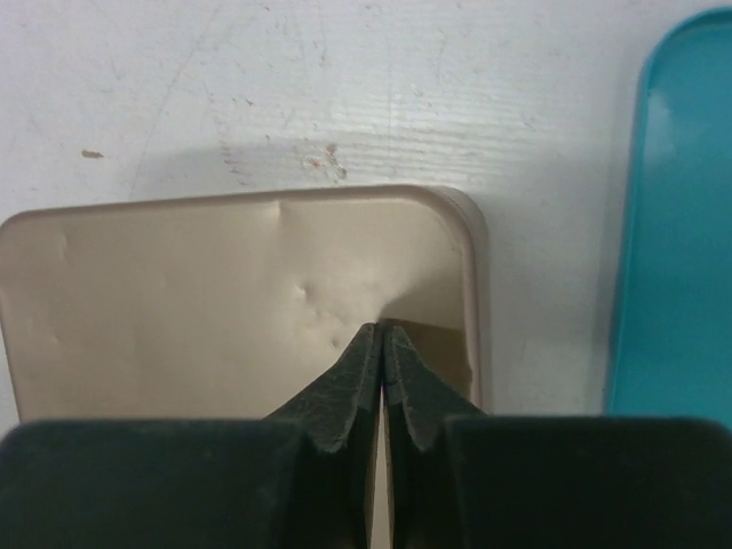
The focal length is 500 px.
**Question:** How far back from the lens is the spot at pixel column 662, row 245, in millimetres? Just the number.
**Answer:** 181

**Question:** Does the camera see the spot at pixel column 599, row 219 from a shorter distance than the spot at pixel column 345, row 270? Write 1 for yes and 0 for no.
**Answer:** 0

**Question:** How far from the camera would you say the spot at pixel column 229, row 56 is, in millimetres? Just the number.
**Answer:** 220

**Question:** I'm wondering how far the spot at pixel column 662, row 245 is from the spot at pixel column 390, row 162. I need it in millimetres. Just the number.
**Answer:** 111

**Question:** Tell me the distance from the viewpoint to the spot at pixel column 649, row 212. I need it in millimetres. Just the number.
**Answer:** 180

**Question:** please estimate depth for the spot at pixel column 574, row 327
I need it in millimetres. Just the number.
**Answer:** 196

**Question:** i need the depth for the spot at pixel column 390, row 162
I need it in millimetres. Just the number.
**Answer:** 207

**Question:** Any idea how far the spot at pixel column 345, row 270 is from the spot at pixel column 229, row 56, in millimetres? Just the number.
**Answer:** 129

